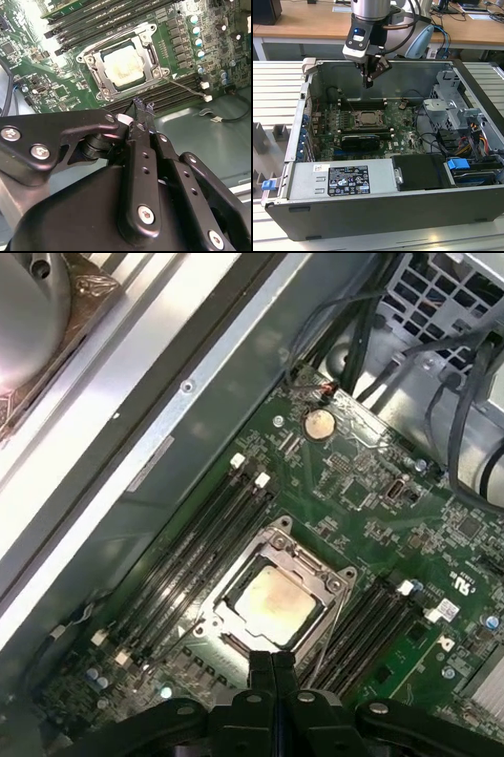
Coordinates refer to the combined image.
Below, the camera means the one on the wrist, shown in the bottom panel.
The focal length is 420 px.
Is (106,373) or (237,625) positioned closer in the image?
(237,625)

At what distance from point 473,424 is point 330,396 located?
0.349 feet

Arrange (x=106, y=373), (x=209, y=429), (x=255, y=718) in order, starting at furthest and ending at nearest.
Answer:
(x=106, y=373) > (x=209, y=429) > (x=255, y=718)

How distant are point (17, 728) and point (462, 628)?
11.03 inches

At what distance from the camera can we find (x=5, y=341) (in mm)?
276

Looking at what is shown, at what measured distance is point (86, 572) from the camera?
215 millimetres

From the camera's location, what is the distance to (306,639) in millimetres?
278

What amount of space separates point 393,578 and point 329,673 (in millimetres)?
77

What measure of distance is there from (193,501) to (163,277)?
17.6 centimetres

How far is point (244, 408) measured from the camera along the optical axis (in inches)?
10.46

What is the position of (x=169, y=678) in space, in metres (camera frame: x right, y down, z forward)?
(-0.056, 0.119, 0.281)

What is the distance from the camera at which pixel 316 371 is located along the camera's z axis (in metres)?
0.287

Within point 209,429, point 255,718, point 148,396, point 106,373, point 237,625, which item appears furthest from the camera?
point 106,373

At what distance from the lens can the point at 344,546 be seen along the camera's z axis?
0.283 m

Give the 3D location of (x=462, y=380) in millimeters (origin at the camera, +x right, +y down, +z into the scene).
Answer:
(150, -88, 297)

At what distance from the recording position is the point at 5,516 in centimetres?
31.3

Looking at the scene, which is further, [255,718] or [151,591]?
[151,591]

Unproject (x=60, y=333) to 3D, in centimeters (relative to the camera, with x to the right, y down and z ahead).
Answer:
(-14.2, -12.7, 30.6)

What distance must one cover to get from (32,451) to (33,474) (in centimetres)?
1.7

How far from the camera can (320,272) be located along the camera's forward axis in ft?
0.675

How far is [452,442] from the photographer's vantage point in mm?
236

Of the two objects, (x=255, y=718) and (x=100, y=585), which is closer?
(x=255, y=718)

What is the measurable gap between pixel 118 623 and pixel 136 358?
0.194 m
